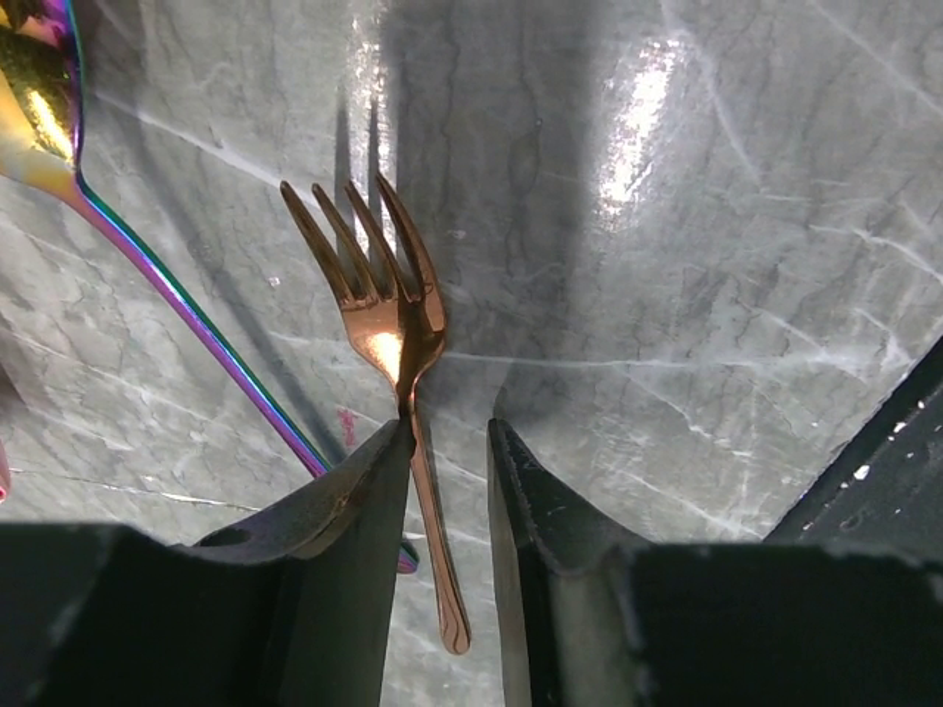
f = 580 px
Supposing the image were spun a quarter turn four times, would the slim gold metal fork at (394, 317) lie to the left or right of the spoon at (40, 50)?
right
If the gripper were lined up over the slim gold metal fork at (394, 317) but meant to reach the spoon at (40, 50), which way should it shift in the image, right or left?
left
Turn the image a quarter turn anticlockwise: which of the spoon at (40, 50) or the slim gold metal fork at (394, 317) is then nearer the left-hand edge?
the spoon
